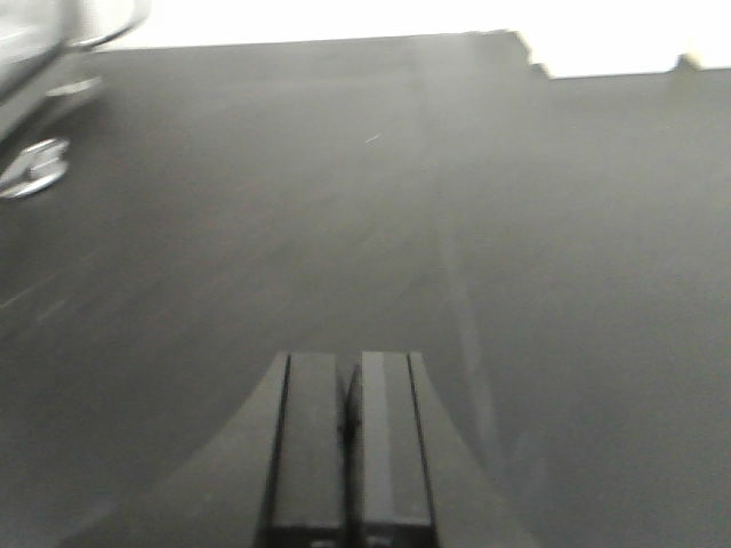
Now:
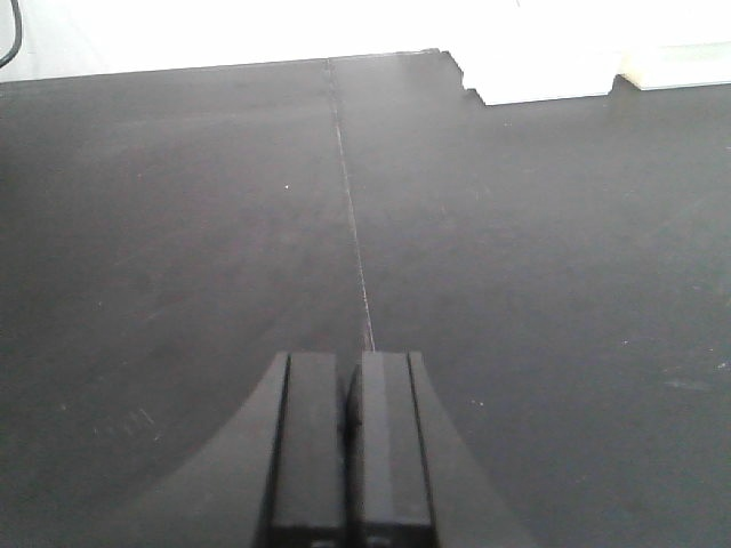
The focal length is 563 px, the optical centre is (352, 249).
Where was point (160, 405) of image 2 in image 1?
[282, 289]
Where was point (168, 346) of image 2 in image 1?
[284, 251]
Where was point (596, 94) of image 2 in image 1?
[658, 71]
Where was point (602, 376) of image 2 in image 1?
[639, 288]
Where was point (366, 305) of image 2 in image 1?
[442, 230]
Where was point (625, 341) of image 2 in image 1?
[661, 265]
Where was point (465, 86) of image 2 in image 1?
[532, 61]
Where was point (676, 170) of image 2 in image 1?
[726, 139]
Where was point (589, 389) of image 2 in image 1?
[627, 296]
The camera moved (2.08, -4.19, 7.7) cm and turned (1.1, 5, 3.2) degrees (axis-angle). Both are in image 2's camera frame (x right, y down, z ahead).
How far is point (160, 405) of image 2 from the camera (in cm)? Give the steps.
Match in image 1: (282, 289)
Lens distortion: small
With the camera's turn undone = (282, 289) rotated by (-1.1, -5, -3.2) degrees = (234, 306)
Shift in y = 306 - 405 = -99 px
Pixels from centre = 306 - 249 = 57 px
Depth = (focal length * move down - pixels from centre * move ahead) / shift = (563 * (-4.19) - 57 * 7.7) / (-99) = (-2358.97 - 438.9) / (-99) = -2797.87 / (-99) = 28.3 cm
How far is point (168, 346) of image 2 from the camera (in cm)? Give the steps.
Match in image 1: (284, 251)
Lens distortion: small
With the camera's turn undone = (284, 251) rotated by (-1.1, -5, -3.2) degrees = (234, 267)
Shift in y = 267 - 346 = -79 px
Pixels from centre = 267 - 249 = 18 px
Depth = (focal length * move down - pixels from centre * move ahead) / shift = (563 * (-4.19) - 18 * 7.7) / (-79) = (-2358.97 - 138.6) / (-79) = -2497.57 / (-79) = 31.6 cm
